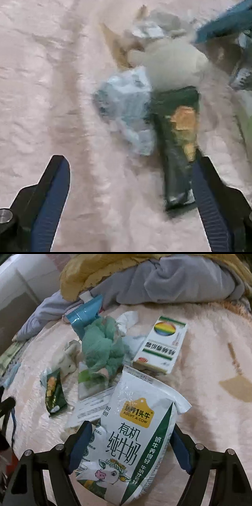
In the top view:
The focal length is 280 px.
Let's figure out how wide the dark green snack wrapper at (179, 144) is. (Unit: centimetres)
2.8
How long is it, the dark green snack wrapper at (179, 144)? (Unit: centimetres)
8.7
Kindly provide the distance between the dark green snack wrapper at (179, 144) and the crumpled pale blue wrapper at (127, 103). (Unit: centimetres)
4.7
